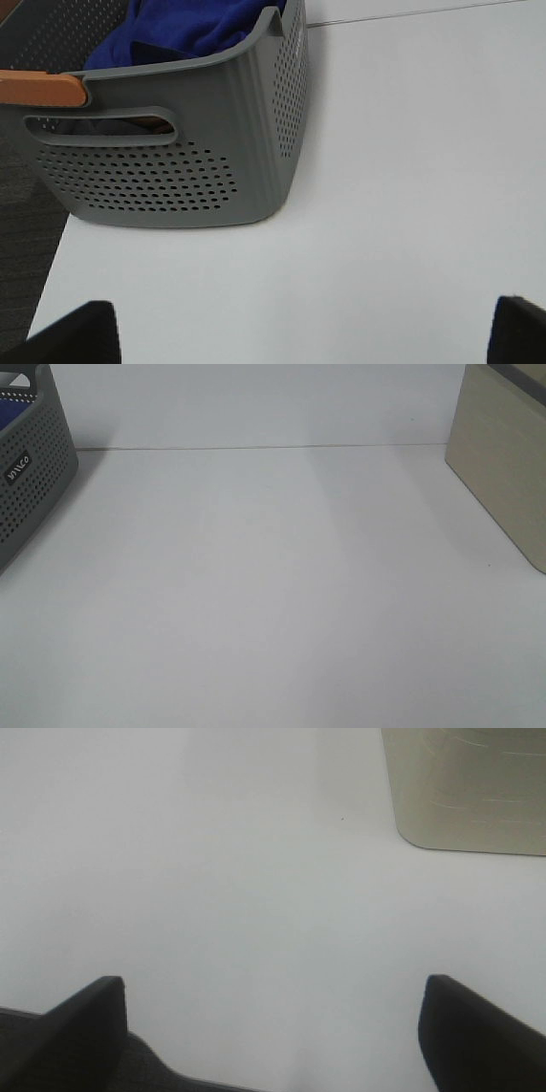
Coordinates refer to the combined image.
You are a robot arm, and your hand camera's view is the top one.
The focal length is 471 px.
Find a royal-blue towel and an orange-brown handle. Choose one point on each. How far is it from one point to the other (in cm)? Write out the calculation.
Royal-blue towel: pixel (186, 28), depth ≈ 55.3 cm
Orange-brown handle: pixel (43, 88), depth ≈ 32.2 cm
Difference across the image ≈ 13.5 cm
Depth difference = 55.3 − 32.2 = 23.1 cm
Straight-line distance = √(difference across the image² + depth difference²) = √(13.5² + 23.1²) = 26.8 cm
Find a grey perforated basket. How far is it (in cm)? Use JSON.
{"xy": [190, 173], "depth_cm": 39.7}
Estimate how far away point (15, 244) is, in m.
1.370
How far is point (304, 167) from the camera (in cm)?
50.8
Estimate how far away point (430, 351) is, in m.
0.364
